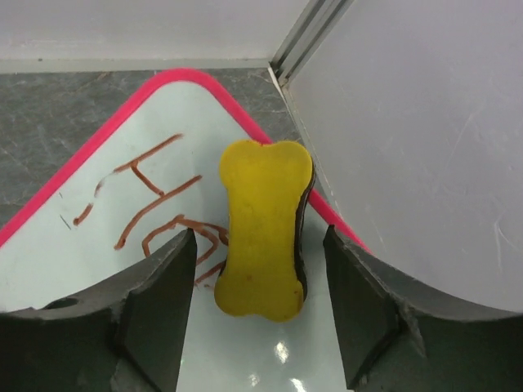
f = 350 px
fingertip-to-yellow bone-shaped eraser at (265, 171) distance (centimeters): 3
